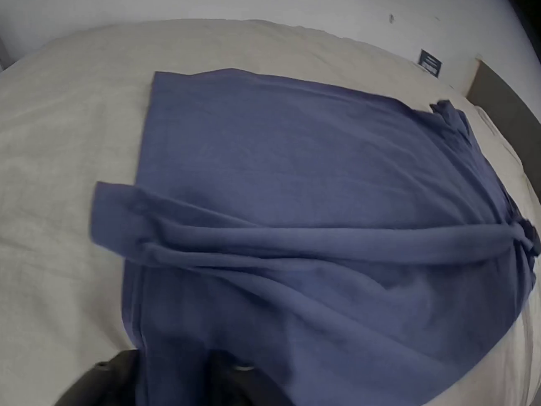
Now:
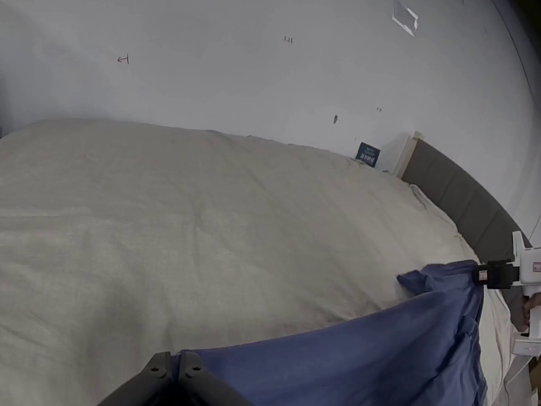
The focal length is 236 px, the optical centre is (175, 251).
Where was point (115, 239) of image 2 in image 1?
[138, 105]
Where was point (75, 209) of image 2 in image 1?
[88, 89]
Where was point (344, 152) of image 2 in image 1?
[404, 55]
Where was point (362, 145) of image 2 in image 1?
[423, 52]
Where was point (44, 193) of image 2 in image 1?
[53, 86]
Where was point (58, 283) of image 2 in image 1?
[58, 165]
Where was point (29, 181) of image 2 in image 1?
[37, 83]
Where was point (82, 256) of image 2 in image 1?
[93, 129]
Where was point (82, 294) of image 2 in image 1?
[89, 172]
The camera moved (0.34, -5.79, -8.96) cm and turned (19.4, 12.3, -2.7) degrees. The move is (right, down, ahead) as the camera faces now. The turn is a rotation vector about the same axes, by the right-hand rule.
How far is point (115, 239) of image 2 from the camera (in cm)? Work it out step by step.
In image 1: (138, 105)
Lens distortion: too large to triangulate
Estimated depth ~ 32.4 cm
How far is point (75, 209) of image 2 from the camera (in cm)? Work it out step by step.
In image 1: (88, 89)
Lens distortion: too large to triangulate
Estimated depth ~ 36.2 cm
